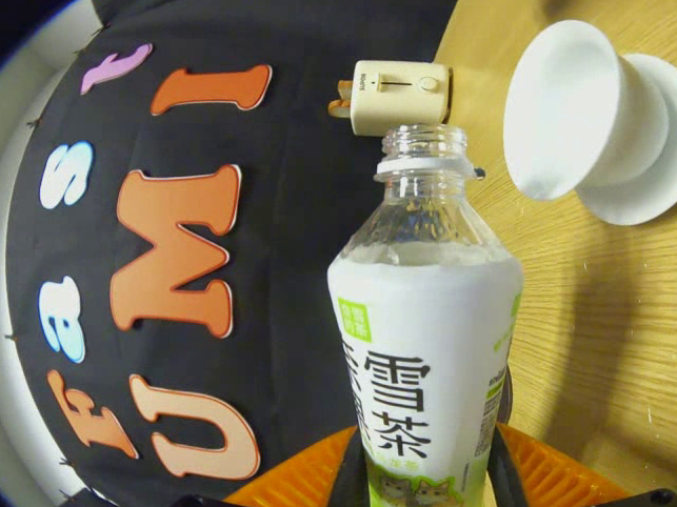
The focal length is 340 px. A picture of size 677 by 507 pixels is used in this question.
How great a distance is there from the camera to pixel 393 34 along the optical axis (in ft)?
1.910

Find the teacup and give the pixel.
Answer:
(564, 108)

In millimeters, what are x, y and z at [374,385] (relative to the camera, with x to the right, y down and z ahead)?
(9, 42, 88)

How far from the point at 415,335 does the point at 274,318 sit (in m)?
0.572

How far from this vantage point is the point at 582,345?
14.0 centimetres

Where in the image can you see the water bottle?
(424,345)

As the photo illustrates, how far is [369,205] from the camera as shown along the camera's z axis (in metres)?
0.647

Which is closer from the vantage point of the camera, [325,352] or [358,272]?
[358,272]

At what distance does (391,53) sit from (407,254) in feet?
2.367

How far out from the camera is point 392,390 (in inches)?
3.32

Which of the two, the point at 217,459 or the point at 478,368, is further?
the point at 217,459

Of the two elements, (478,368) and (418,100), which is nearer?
(478,368)

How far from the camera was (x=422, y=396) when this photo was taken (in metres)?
0.081

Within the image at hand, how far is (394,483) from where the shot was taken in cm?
9.4

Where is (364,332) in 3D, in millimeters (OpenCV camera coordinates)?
(6, 24, 86)

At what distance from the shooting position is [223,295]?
0.618 metres

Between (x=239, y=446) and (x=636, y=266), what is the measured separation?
77.1 cm

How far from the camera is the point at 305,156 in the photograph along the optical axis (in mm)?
650

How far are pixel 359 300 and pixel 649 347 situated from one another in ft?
0.407
